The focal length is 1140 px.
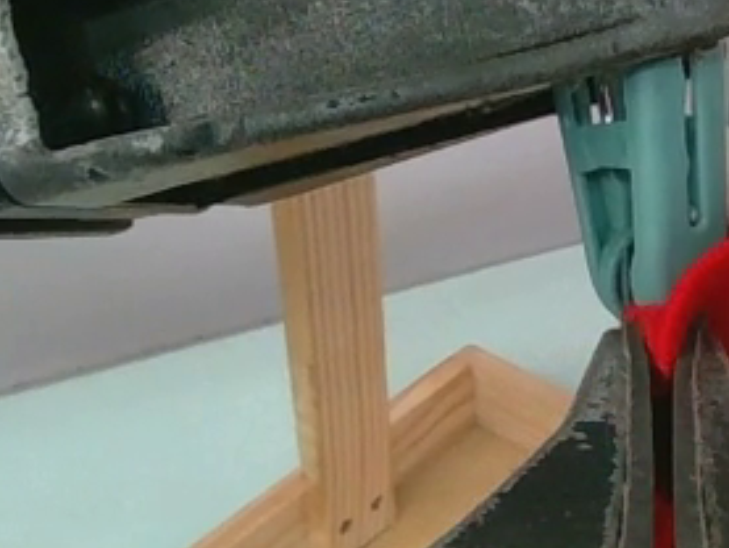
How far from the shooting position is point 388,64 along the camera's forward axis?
135mm

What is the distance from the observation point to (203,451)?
71.0 centimetres

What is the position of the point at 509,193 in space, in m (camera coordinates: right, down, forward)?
(0.111, -0.061, 0.872)

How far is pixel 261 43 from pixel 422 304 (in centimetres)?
66.9

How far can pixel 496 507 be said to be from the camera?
0.091 metres

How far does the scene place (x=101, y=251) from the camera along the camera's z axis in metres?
0.817

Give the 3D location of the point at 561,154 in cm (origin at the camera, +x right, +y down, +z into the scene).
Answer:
(15.1, -9.2, 86.9)

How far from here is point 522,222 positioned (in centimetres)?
88.8

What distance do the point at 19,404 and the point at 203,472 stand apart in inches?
5.43

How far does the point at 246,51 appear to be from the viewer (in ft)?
0.448

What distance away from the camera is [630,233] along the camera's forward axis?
14.4 cm

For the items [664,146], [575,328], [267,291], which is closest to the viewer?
[664,146]

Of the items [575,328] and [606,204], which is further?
[575,328]

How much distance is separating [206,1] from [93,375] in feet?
2.179

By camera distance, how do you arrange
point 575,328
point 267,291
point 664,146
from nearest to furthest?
1. point 664,146
2. point 575,328
3. point 267,291

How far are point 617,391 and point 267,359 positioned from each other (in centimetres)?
66.3

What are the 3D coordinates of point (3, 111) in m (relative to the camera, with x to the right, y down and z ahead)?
(-0.035, -0.017, 0.128)

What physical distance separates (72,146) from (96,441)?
618mm

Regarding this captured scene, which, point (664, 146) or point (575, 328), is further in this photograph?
point (575, 328)

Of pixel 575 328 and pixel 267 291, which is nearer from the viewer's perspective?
pixel 575 328

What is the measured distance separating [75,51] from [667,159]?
0.224ft

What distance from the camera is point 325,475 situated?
0.588m

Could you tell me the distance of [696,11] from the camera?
0.129m
